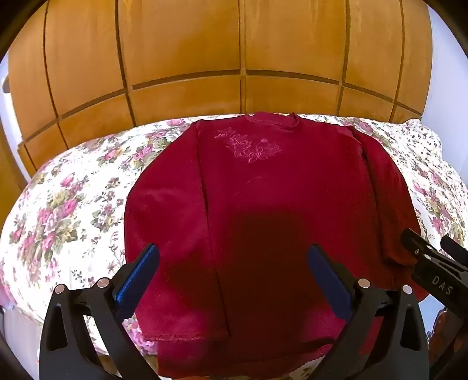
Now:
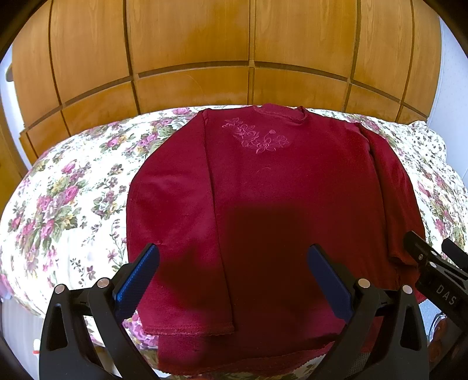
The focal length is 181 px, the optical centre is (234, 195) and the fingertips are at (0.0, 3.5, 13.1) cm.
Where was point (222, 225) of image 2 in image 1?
[215, 236]
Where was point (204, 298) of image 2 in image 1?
[199, 305]
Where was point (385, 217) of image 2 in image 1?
[379, 218]
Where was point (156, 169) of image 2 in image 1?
[152, 182]
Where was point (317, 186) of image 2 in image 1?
[308, 193]
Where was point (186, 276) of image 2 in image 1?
[182, 285]
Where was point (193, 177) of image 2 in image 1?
[187, 189]
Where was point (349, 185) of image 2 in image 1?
[341, 190]
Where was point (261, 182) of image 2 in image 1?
[254, 191]
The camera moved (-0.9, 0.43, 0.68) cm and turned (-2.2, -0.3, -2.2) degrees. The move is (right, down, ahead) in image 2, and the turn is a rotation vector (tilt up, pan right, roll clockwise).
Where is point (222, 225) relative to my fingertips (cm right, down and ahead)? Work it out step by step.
Match in image 1: (215, 236)
Lens distortion: small
With the camera's turn undone = (215, 236) rotated by (2.2, 0.3, 2.2) degrees = (215, 228)
Parallax in x = 215 − 222 = -7 px, too small to triangulate
Estimated depth ≈ 19.6 cm
Right of the camera = (x − centre x) × depth ÷ focal length = (222 − 234) × 19.6 ÷ 181 = -1.3 cm
Down from the camera = (y − centre y) × depth ÷ focal length = (225 − 195) × 19.6 ÷ 181 = 3.2 cm
Offset = (right, down, depth) − fingertips = (-1.3, 3.2, 19.6) − (0.0, 3.5, 13.1) = (-1.3, -0.3, 6.5) cm
Between the fingers? no
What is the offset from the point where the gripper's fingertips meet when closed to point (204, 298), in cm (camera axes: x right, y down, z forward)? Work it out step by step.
Match in image 1: (199, 305)
Lens distortion: too large to triangulate
Estimated depth ≈ 14.1 cm
Right of the camera ≈ -2.6 cm
Down from the camera ≈ 9.2 cm
Offset = (right, down, depth) − fingertips = (-2.6, 9.2, 14.1) − (0.0, 3.5, 13.1) = (-2.6, 5.7, 1.0) cm
Between the fingers? no
